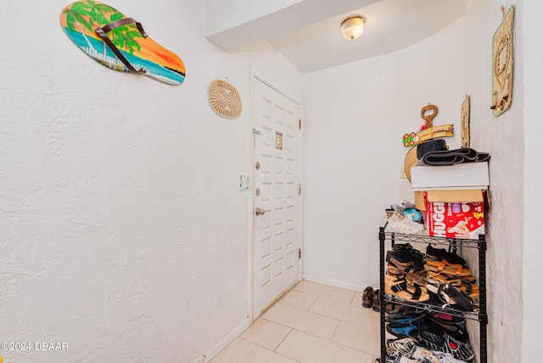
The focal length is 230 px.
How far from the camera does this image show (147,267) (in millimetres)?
1203

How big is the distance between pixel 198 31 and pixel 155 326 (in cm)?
174

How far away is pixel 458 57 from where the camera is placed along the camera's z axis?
6.51ft

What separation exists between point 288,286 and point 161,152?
199cm

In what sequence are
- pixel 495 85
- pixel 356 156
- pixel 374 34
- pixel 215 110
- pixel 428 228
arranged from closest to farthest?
pixel 495 85, pixel 428 228, pixel 215 110, pixel 374 34, pixel 356 156

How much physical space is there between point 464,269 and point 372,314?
38.0 inches

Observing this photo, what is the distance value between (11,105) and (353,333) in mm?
2354

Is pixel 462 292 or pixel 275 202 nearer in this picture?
pixel 462 292

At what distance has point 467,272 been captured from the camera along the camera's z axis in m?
1.37

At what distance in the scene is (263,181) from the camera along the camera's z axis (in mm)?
2129

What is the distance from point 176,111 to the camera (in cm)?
135

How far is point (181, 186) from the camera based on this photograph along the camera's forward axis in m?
1.39

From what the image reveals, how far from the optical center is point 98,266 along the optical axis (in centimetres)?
101

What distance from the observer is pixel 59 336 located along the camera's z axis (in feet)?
2.95

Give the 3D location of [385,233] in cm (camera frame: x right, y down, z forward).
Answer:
(70, 32, 143)

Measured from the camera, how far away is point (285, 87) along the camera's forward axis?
248 cm

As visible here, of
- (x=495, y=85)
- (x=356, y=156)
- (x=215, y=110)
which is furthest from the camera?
(x=356, y=156)

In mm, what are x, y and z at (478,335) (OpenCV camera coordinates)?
(1207, 898, 1360)

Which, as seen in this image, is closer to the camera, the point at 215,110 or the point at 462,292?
the point at 462,292

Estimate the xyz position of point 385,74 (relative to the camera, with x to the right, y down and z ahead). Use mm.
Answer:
(1173, -1099, 2393)

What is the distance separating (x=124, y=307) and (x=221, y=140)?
1.11 metres

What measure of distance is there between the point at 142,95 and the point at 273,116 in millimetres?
1298

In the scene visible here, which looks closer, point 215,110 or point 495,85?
point 495,85
